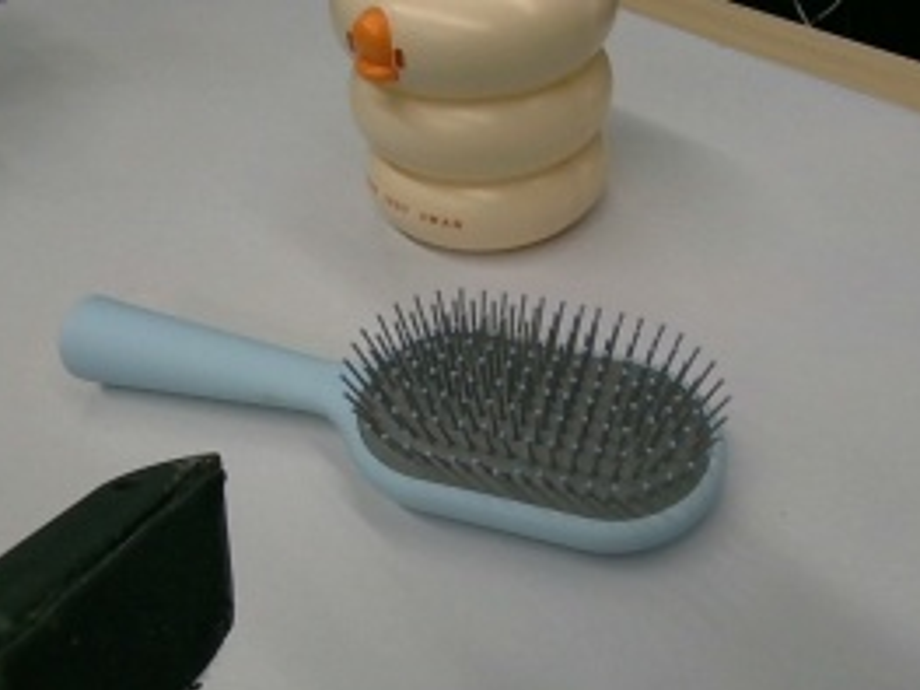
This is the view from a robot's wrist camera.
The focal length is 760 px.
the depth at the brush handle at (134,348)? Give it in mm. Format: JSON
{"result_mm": 260}
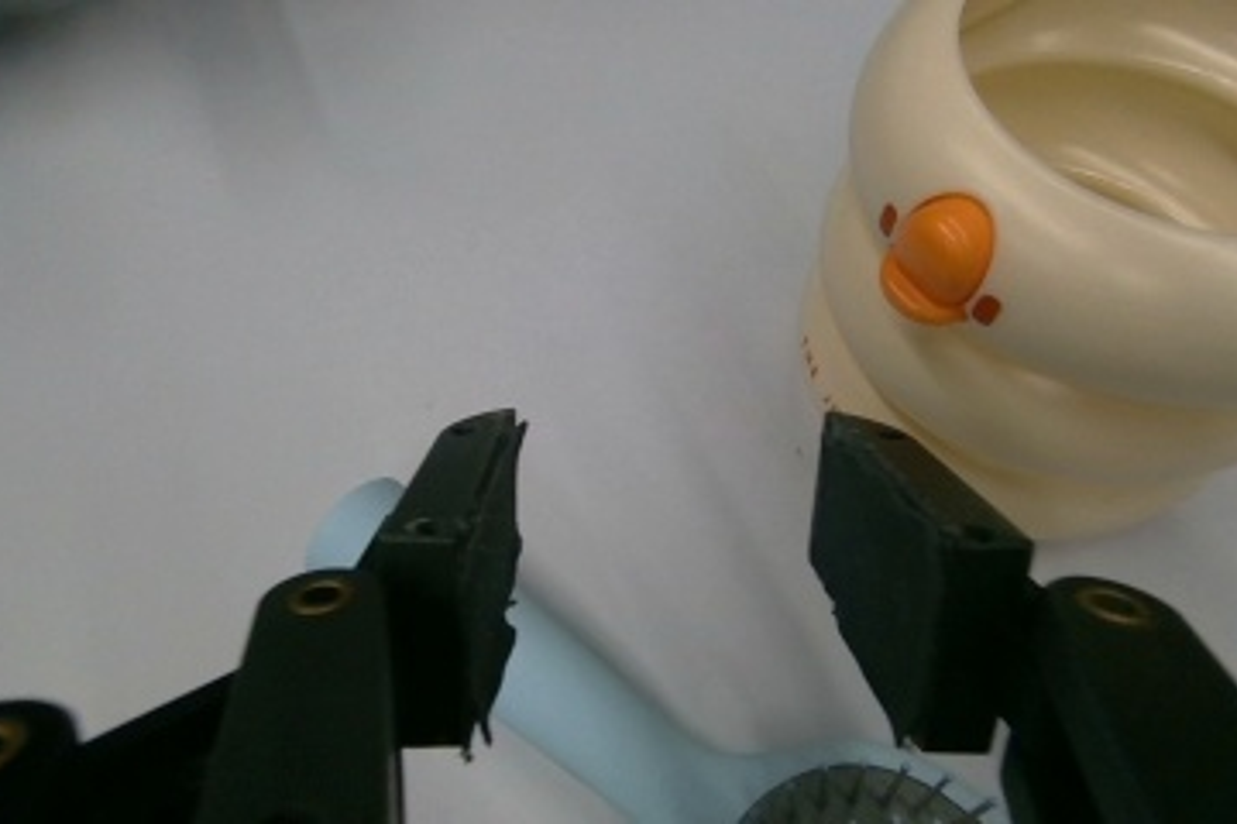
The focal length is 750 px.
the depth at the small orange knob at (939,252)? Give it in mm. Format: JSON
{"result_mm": 116}
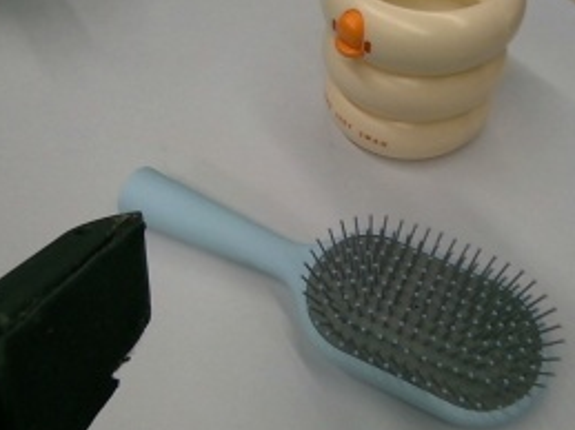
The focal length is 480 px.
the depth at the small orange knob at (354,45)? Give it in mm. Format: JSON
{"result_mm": 229}
